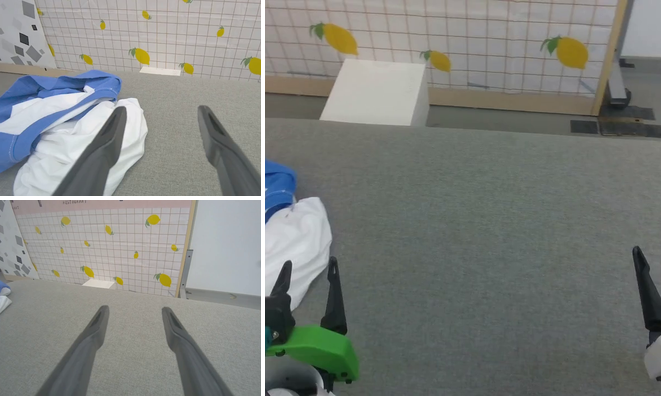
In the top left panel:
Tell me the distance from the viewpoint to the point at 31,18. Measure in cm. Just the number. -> 109.4
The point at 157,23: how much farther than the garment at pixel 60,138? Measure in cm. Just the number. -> 63.8
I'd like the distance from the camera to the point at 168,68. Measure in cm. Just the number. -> 100.4
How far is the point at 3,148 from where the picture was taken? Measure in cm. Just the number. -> 23.7
